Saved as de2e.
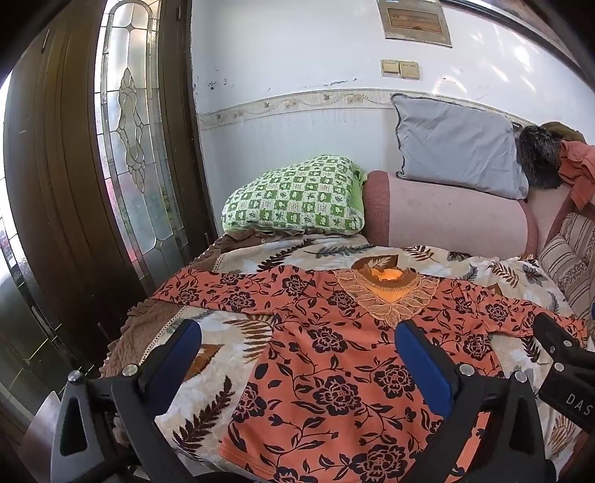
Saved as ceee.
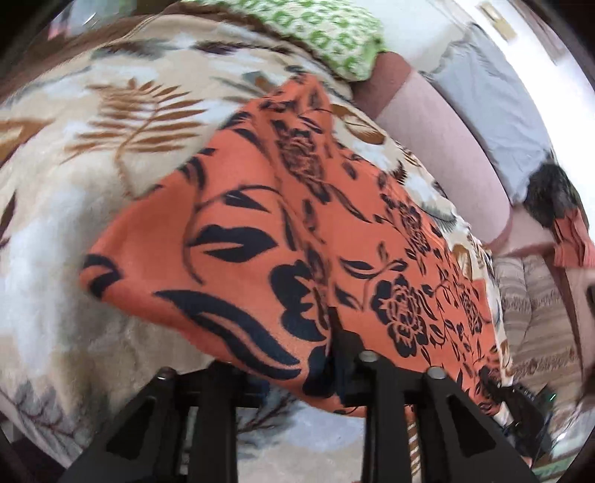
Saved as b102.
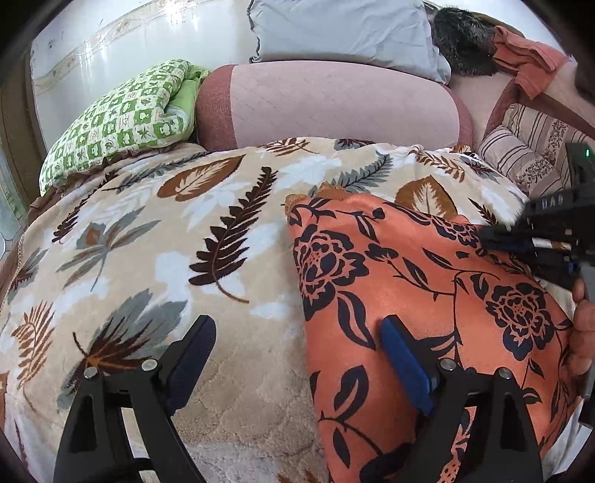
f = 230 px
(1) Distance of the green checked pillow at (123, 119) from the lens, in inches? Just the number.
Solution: 12.1
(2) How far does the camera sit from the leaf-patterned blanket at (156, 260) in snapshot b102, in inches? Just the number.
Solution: 8.5
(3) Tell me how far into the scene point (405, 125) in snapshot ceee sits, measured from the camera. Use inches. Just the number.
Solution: 18.8
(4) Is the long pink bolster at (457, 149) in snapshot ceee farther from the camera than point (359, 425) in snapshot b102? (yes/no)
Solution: yes
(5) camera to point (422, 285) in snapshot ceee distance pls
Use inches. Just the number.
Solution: 8.1
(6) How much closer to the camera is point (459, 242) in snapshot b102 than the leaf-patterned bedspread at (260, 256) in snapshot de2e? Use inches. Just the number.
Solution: 20.2
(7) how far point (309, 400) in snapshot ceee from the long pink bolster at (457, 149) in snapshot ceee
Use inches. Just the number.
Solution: 28.1
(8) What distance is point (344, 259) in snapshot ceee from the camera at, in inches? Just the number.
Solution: 6.2
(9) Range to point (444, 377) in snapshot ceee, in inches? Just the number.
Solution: 2.4
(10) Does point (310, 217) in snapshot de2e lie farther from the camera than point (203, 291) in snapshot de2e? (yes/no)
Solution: yes
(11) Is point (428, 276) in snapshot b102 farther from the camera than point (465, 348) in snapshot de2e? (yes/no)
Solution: no
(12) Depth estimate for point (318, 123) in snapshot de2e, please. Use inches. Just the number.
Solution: 36.4
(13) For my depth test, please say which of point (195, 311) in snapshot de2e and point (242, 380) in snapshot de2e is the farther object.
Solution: point (195, 311) in snapshot de2e
